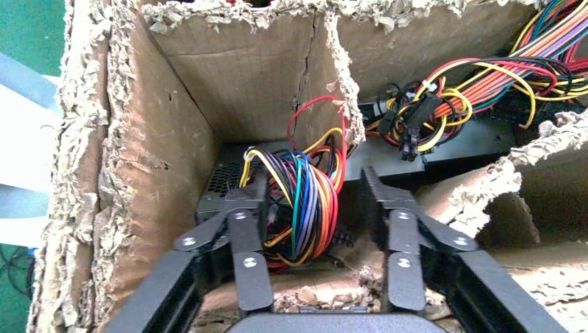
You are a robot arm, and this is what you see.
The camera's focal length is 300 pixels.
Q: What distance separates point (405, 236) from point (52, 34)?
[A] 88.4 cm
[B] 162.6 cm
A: B
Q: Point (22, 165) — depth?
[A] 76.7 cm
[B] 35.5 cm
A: A
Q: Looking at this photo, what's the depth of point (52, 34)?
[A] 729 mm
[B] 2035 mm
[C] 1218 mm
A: C
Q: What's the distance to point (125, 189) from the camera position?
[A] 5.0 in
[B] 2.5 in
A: A
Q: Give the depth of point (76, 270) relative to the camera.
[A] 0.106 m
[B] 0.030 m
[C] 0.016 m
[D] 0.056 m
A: A
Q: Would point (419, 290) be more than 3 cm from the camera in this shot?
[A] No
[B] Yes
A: B
